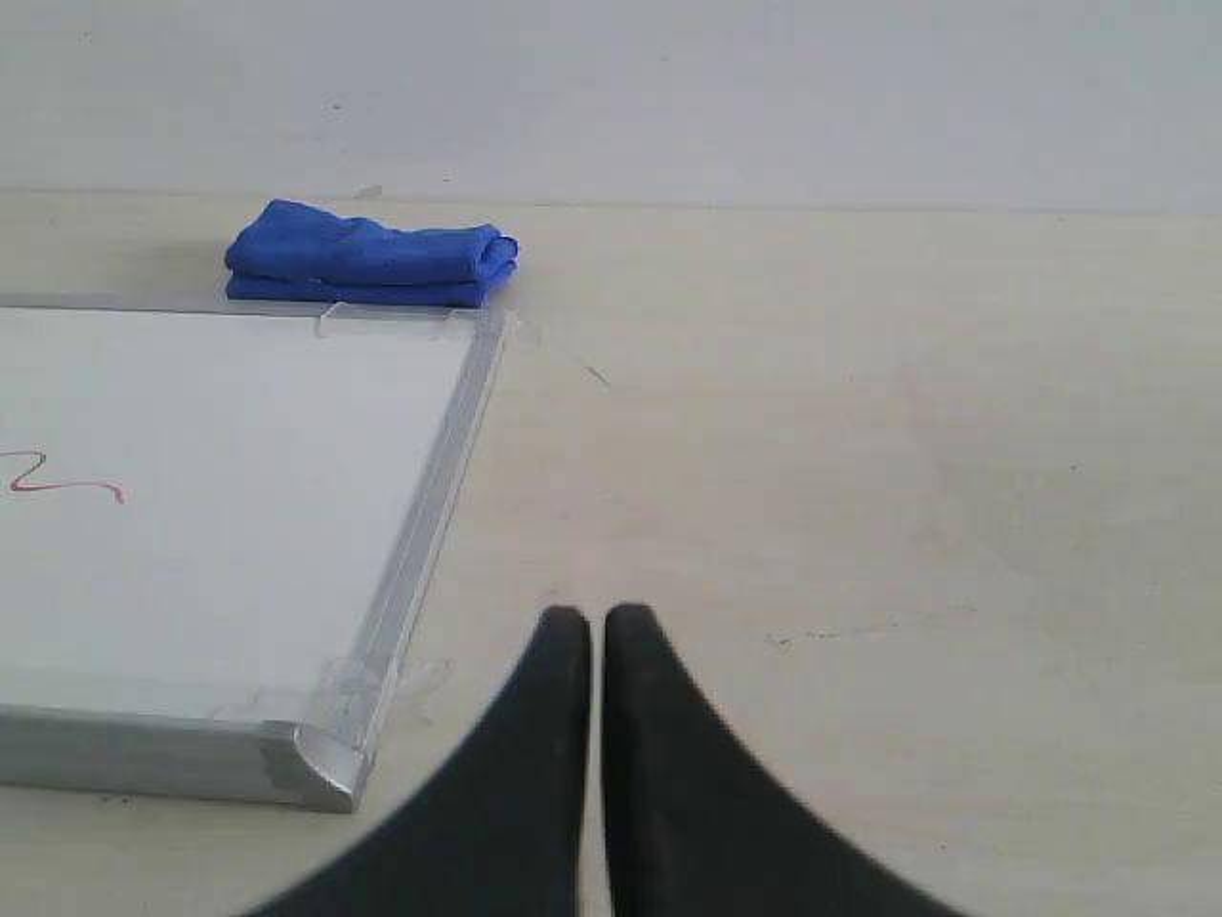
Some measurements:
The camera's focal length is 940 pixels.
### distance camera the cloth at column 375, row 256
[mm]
Seen from the camera, the cloth at column 375, row 256 lies at a depth of 534 millimetres.

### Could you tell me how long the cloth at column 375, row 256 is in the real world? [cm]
Tip to tip, the cloth at column 375, row 256 measures about 16.4 centimetres.

